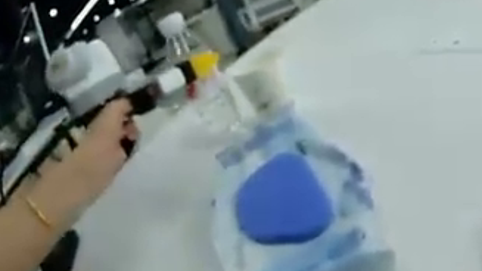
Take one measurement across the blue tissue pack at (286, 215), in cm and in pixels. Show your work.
Physical size: about 12.8 cm
Edge pixels: (215, 248), (365, 180)
Apparent size = sqrt((365 - 215)^2 + (248 - 180)^2) = 165 px
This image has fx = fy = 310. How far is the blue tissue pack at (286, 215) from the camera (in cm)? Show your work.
Distance from the camera = focal length * physical size / apparent size = 310 * 12.8 / 165 = 24.0 cm
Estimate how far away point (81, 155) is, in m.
0.258
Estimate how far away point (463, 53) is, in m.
0.330
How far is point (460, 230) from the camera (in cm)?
17.6
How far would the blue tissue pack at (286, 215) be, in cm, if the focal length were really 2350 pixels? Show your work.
Distance from the camera = focal length * physical size / apparent size = 2350 * 12.8 / 165 = 182.3 cm
